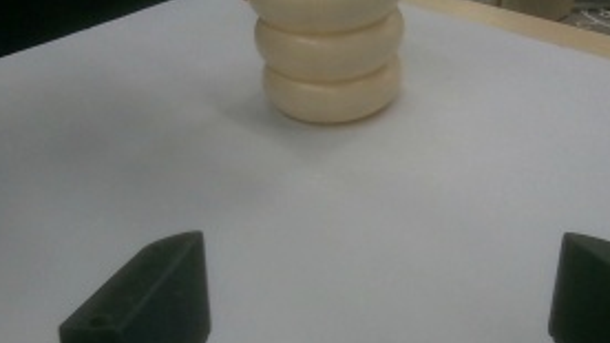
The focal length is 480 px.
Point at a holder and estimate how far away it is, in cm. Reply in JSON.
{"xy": [330, 54], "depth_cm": 29.7}
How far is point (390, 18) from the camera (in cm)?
30.3
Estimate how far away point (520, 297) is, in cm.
22.4
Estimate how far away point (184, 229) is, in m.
0.27
